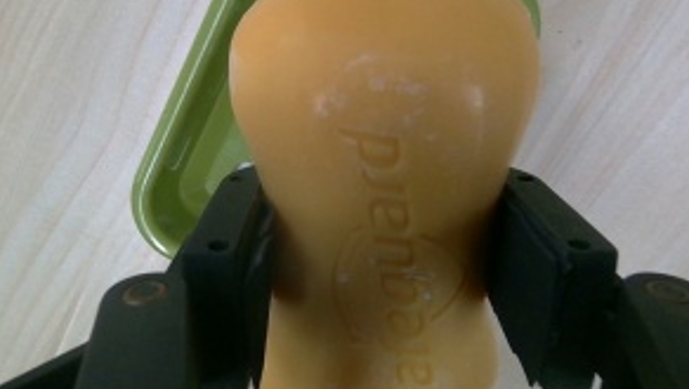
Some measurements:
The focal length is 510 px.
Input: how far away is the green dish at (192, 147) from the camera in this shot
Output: 172 mm.
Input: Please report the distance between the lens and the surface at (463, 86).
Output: 73 mm.
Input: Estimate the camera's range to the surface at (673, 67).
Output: 190 mm.
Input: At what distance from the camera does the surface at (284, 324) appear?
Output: 92 mm.
